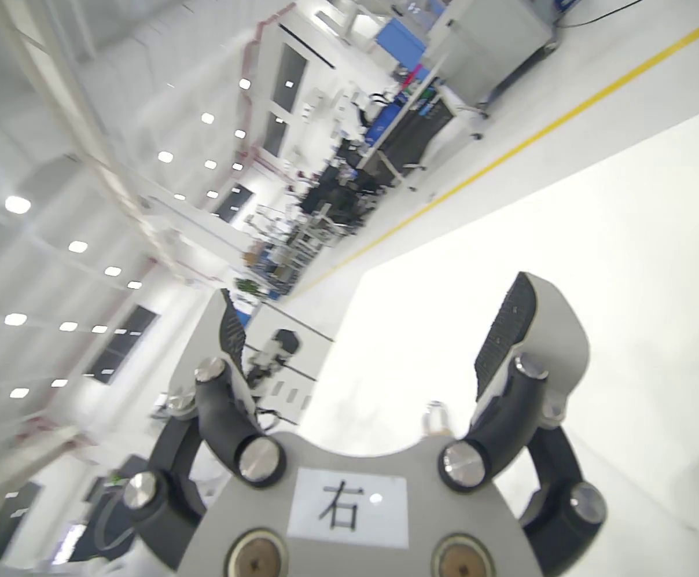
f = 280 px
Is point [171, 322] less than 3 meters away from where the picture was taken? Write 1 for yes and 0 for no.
0
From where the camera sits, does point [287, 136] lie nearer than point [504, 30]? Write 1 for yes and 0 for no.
0
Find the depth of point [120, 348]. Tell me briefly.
Roughly 5.3 meters from the viewpoint.
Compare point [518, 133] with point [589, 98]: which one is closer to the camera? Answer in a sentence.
It looks like point [589, 98] is nearer.
